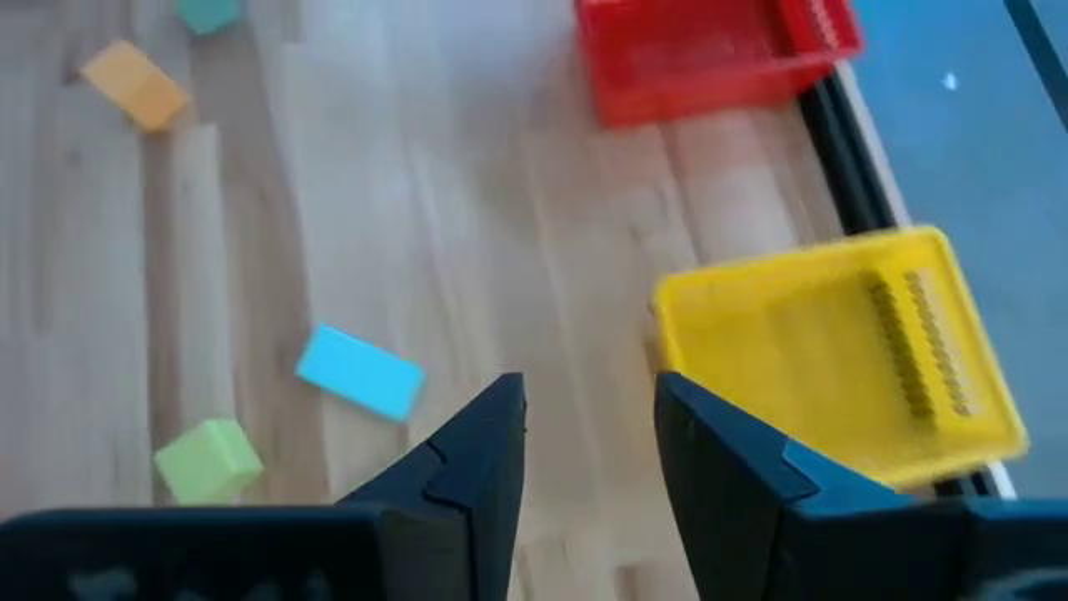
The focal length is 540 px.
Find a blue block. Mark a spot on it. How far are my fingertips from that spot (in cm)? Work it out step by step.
Where the fingertips would meet: pixel (596, 395), depth ≈ 10.9 cm
Blue block: pixel (359, 371), depth ≈ 28.0 cm
Ahead = object depth − fingertip depth = 28.0 − 10.9 = 17.1 cm
Right of the fingertips ≈ -10.6 cm
Down from the fingertips ≈ 1.7 cm
Total distance = √(ahead² + right² + down²) = √(17.1² + (-10.6)² + 1.7²) = 20.2 cm
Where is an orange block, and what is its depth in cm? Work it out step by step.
Location: (139, 84)
Edge pixels: (119, 107), (157, 65)
Apparent size = √((157 − 119)² + (107 − 65)²) = 57 px
Physical size ≈ 3.1 cm
Depth = focal length × physical size ÷ apparent size = 540 × 3.1 ÷ 57 = 29.4 cm
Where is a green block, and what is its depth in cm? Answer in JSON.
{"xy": [209, 454], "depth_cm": 25.2}
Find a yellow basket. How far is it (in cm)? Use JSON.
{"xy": [801, 318], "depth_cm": 31.3}
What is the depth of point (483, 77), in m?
0.34
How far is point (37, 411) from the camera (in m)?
0.28
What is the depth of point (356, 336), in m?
0.30
